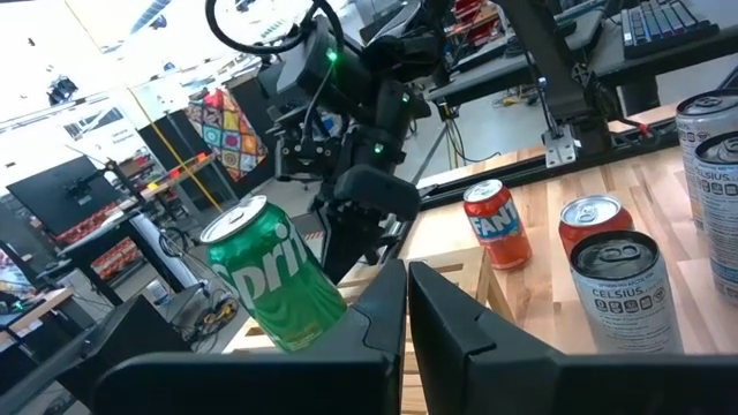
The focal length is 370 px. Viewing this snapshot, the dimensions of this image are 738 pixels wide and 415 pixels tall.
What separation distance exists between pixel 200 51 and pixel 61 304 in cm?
408.2

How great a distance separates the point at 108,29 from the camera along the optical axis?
184.04 inches

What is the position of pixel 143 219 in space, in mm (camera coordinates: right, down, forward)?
(-1925, 73, 3121)

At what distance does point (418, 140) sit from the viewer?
4402 mm

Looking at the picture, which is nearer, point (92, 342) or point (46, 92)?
point (92, 342)

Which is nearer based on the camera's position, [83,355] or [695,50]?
[695,50]

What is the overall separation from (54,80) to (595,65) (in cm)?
578.3

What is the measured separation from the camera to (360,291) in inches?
13.62

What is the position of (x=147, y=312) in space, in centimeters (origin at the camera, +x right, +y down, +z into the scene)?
(-142.0, 64.4, 233.6)

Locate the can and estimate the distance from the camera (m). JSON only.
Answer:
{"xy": [271, 271], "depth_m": 0.146}

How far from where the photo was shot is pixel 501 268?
1.732 ft

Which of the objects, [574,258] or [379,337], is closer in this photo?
[379,337]

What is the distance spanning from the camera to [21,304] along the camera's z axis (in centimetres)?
228.0

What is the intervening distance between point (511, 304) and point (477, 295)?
0.765 ft

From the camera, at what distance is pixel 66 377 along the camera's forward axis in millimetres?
1823

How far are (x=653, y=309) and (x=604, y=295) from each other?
0.100ft

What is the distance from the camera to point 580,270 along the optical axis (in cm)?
26.1

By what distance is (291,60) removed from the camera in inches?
13.49
